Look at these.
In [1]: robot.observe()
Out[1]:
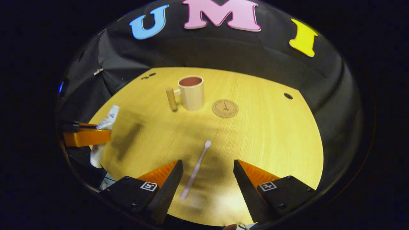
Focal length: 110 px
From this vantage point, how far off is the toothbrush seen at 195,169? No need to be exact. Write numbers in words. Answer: twenty-one centimetres
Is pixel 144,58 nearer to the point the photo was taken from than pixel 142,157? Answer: no
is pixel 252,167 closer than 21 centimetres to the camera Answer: yes
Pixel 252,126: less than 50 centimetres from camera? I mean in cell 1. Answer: yes
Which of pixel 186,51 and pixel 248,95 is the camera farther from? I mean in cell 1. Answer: pixel 186,51
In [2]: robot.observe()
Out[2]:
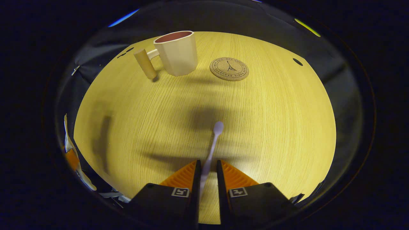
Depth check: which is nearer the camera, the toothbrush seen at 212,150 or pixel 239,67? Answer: the toothbrush seen at 212,150
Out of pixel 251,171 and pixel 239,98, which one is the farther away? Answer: pixel 239,98
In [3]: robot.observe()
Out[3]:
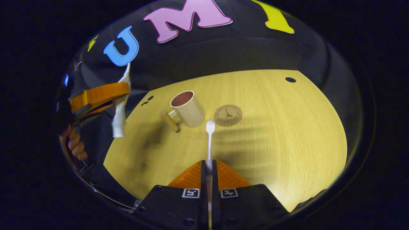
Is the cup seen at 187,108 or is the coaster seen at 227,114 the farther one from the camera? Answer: the coaster
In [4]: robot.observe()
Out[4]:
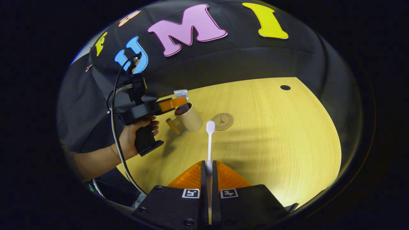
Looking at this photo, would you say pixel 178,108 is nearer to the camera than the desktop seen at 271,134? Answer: no
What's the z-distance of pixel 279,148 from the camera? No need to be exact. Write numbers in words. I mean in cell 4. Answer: twenty-one centimetres
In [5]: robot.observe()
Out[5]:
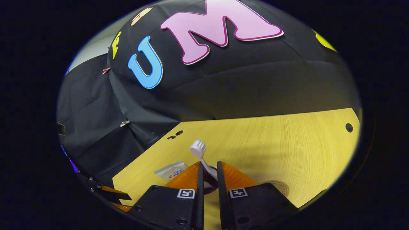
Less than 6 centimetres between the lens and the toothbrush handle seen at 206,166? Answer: no
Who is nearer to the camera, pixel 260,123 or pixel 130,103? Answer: pixel 260,123
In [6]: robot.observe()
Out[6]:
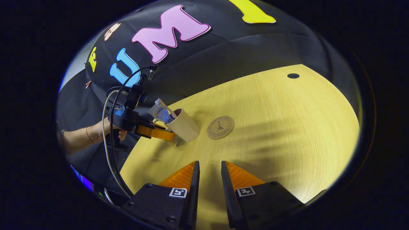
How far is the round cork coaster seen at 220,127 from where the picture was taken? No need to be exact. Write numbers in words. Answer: thirty centimetres
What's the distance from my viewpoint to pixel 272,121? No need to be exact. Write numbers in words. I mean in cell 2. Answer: sixteen centimetres
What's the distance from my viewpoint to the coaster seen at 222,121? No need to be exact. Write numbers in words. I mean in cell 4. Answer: thirty-seven centimetres
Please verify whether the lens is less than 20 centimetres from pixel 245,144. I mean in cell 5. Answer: no
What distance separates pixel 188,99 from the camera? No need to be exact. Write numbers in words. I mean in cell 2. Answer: eighteen centimetres
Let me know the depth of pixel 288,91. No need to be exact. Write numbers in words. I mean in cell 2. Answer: eighteen centimetres
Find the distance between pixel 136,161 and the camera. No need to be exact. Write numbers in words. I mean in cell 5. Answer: forty-nine centimetres
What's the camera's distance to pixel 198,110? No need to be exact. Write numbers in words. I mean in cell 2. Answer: seventeen centimetres
